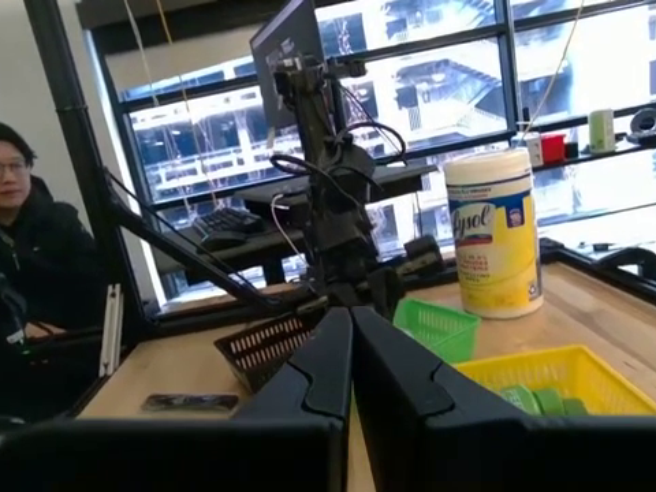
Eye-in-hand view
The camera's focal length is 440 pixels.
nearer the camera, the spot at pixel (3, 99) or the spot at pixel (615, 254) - The spot at pixel (615, 254)
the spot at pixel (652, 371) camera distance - 0.4 m
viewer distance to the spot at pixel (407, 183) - 1.2 m
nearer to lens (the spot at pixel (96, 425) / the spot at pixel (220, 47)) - The spot at pixel (96, 425)
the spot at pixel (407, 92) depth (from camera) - 3.5 m
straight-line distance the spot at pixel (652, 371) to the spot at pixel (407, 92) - 3.4 m
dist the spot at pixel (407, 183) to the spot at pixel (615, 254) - 0.7 m
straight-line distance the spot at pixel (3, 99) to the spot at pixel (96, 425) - 3.7 m
